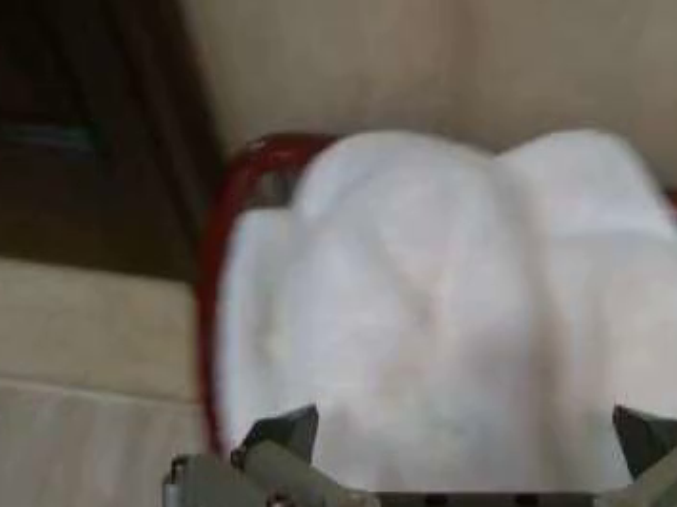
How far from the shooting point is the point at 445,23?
353mm

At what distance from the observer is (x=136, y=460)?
0.763 metres

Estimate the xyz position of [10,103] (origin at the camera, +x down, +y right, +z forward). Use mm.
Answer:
(-113, -319, 661)

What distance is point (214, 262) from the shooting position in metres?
0.384

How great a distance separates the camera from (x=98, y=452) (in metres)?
0.770

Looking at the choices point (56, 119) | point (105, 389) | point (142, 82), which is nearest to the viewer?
point (142, 82)

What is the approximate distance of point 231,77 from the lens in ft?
1.361

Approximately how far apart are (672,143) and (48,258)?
743 mm

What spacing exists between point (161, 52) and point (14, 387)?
0.557 meters

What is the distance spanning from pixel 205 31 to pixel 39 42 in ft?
0.877

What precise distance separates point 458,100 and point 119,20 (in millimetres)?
202

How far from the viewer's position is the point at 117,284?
2.750 ft

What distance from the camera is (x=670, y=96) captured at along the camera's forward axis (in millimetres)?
352

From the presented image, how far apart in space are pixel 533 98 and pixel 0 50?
49.3cm

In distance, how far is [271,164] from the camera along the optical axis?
415 mm

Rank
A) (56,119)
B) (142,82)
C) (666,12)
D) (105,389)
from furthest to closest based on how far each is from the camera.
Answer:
(105,389) → (56,119) → (142,82) → (666,12)

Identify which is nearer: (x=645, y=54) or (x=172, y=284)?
(x=645, y=54)

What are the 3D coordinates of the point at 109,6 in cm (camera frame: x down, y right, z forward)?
(-10.4, -12.5, 36.1)

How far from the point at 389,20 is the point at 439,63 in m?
0.038

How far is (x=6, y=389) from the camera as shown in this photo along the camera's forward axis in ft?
2.678

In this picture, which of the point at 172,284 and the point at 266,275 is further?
the point at 172,284

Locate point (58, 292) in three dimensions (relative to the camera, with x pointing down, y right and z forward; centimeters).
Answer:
(3.6, -35.0, 84.7)
